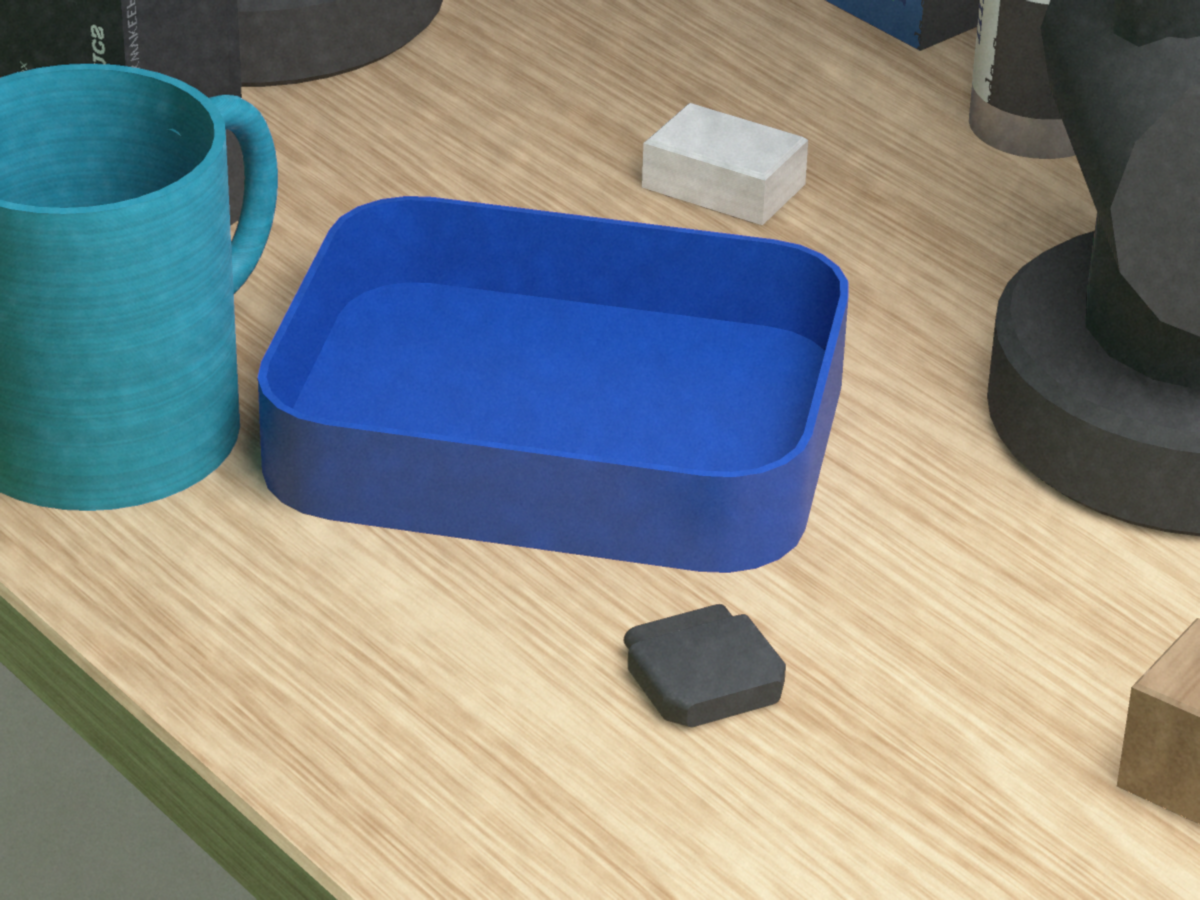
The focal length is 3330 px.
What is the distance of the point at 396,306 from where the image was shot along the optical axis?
1.017 m

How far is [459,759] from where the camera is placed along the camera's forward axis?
33.48 inches

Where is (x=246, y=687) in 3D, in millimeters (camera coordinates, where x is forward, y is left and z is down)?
(872, 93, 62)

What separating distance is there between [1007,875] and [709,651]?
0.103 meters

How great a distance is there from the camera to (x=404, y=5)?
1141 millimetres

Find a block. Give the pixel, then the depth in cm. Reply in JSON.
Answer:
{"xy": [724, 164], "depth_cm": 105.9}

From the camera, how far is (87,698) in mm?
884

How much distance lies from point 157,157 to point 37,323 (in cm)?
7.8

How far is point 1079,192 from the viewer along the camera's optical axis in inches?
42.77

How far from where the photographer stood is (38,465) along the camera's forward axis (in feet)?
3.038

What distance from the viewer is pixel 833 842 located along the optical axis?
82.8 centimetres

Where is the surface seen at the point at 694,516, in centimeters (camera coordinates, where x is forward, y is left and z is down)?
(90.6, -2.6, 1.8)

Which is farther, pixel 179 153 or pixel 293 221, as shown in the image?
pixel 293 221

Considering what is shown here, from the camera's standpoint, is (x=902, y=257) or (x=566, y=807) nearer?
(x=566, y=807)

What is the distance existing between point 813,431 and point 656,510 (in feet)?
0.162

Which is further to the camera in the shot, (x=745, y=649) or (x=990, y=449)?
(x=990, y=449)

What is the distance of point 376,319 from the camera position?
101.0 cm

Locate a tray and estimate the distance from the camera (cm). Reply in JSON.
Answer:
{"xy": [557, 378], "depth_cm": 98.7}
